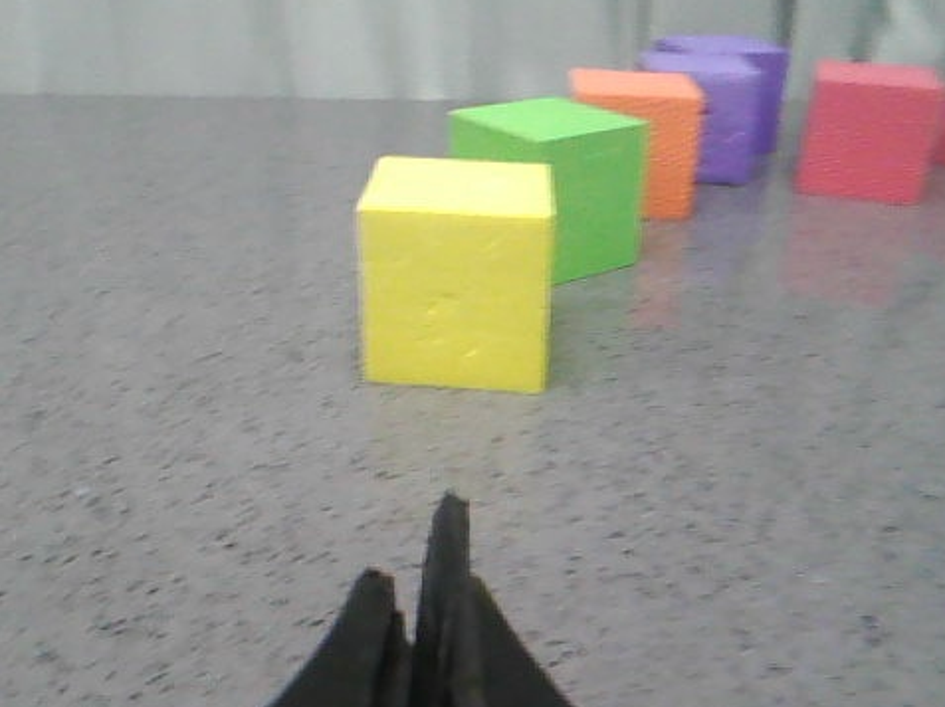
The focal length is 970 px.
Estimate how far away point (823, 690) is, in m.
0.207
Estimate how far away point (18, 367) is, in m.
0.330
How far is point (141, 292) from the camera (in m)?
0.390
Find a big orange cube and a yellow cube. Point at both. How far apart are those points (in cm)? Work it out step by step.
Big orange cube: at (668, 100), depth ≈ 45.1 cm
Yellow cube: at (456, 234), depth ≈ 29.6 cm
Offset in the image plane ≈ 13.7 cm
Depth offset = 45.1 - 29.6 = 15.5 cm
Distance = √(offset in the image plane² + depth offset²) = √(13.7² + 15.5²) = 20.7 cm
